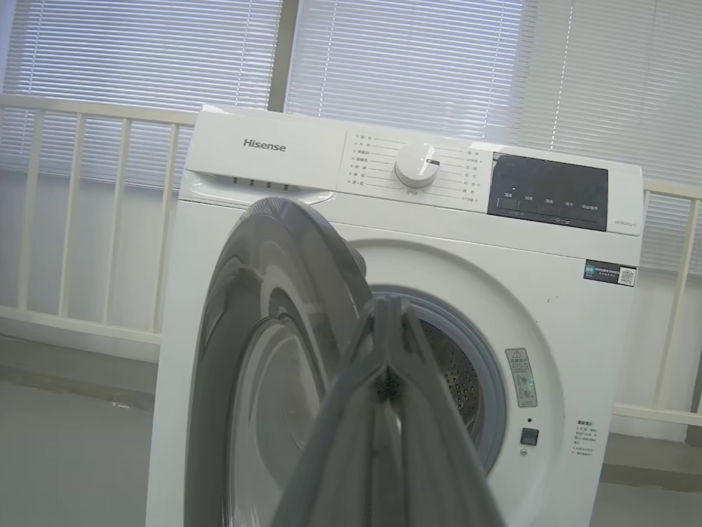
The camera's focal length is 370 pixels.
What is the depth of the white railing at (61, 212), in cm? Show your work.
Actual size ≈ 77.0 cm
Endpoints: (52, 326), (70, 101)
Apparent size = √((70 − 52)² + (326 − 101)²) = 226 px
Depth = focal length × actual size / apparent size = 370 × 77.0 / 226 = 126.1 cm
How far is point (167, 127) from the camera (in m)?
1.206
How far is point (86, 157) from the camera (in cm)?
121.0
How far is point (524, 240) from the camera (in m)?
0.446
